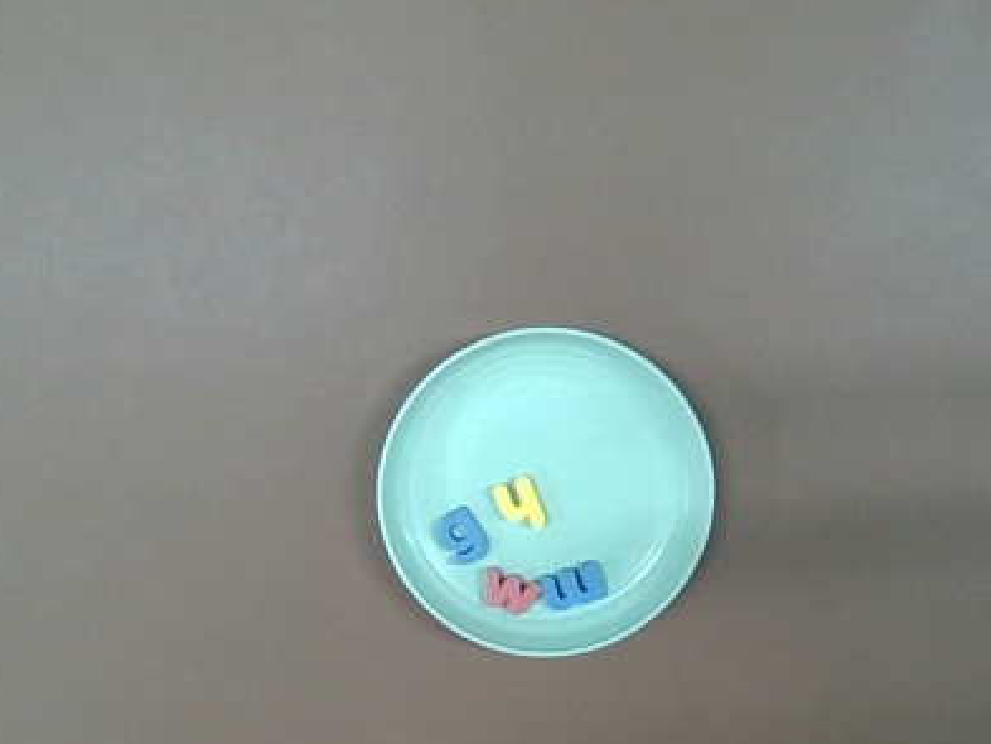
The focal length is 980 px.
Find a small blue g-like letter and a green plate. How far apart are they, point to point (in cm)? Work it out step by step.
Small blue g-like letter: at (462, 535), depth: about 60.6 cm
Green plate: at (563, 409), depth: about 59.4 cm
Gap across the image: about 9.8 cm
Depth gap = 60.6 - 59.4 = 1.2 cm
Distance = sqrt(gap across the image^2 + depth gap^2) = sqrt(9.8^2 + 1.2^2) = 9.9 cm
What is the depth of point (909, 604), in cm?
61.6
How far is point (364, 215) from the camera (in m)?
0.58
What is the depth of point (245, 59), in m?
0.57
